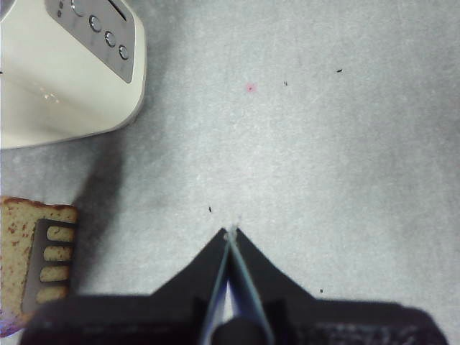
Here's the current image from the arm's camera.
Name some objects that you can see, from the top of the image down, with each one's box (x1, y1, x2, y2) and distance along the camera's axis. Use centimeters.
cream toaster: [0, 0, 146, 148], 25.8 cm
bread slice: [0, 197, 77, 337], 26.7 cm

